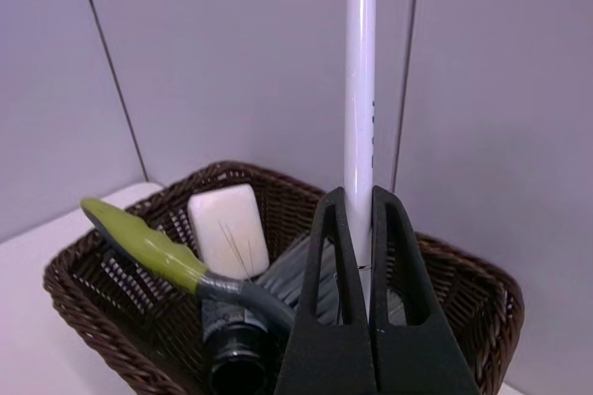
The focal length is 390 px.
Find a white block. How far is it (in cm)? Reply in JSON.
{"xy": [225, 218], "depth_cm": 38.8}
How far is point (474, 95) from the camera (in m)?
0.260
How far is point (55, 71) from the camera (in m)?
0.478
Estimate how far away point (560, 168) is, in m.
0.246
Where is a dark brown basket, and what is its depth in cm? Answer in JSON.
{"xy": [134, 317], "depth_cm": 37.6}
